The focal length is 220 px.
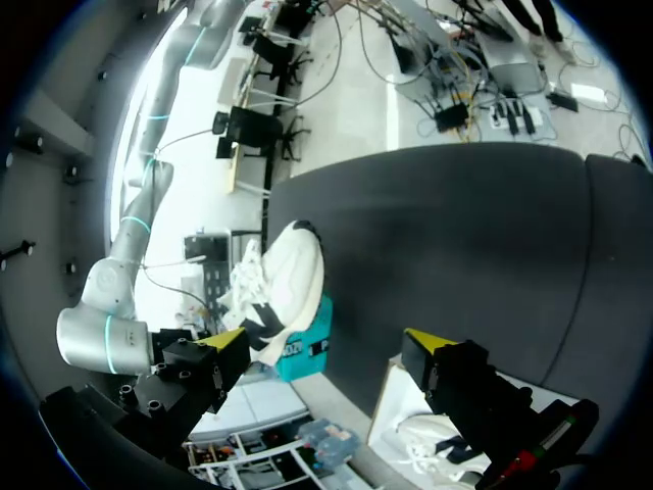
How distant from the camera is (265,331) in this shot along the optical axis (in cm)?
28.6

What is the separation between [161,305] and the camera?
2579 millimetres

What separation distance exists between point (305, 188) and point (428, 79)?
0.83 m

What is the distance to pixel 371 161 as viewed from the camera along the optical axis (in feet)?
1.55

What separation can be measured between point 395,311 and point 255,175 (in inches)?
128.28

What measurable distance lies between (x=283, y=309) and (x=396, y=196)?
0.32m

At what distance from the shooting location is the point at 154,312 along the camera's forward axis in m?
2.52

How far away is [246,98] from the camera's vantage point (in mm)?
2163

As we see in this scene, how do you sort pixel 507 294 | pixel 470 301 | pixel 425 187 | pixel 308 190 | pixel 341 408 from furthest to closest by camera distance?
pixel 341 408, pixel 308 190, pixel 425 187, pixel 470 301, pixel 507 294

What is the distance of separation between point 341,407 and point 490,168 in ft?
8.11

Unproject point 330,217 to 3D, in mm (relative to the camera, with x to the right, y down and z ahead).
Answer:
(6, -97, 624)

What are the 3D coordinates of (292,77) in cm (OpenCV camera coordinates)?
(-55.5, -270.5, 251.0)

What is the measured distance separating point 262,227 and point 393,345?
3138 mm

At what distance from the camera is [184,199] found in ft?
8.33

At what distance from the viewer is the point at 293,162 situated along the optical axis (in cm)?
255.3

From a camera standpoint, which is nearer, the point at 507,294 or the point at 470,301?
the point at 507,294

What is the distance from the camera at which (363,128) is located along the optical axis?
1497mm

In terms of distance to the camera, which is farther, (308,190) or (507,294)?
(308,190)

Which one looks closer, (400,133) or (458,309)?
(458,309)

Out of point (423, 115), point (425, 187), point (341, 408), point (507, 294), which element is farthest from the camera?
point (341, 408)

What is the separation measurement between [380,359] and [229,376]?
0.47m

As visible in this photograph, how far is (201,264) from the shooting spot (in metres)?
2.58

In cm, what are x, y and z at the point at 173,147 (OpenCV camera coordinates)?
(-225.6, -151.9, 228.8)
